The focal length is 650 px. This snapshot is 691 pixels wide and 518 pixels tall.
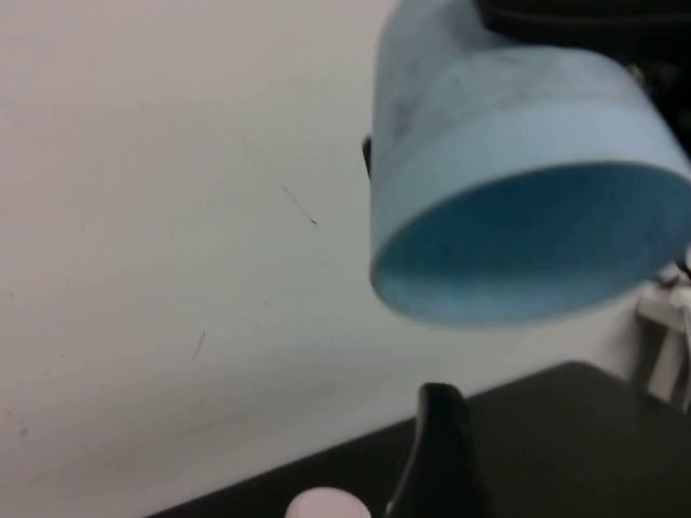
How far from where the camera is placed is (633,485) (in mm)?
723

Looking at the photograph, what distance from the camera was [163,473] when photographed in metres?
0.59

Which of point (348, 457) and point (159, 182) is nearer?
point (159, 182)

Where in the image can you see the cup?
(518, 194)

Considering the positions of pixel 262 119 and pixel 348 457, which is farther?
pixel 348 457

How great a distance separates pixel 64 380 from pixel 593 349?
0.76 meters

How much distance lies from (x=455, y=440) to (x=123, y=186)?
41.2 cm

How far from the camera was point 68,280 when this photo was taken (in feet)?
1.53

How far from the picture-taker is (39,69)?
39.7 centimetres

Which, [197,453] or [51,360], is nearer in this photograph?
[51,360]

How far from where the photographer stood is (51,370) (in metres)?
0.49

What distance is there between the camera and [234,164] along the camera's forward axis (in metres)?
0.50

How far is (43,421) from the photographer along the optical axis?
1.637ft

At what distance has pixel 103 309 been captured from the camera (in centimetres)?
49.2

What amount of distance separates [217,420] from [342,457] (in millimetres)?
171

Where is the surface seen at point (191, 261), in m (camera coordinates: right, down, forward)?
(-0.122, -0.003, 0.513)

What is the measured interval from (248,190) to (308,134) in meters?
0.07

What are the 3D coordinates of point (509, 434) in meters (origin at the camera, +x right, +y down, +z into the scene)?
(0.191, 0.201, 0.784)
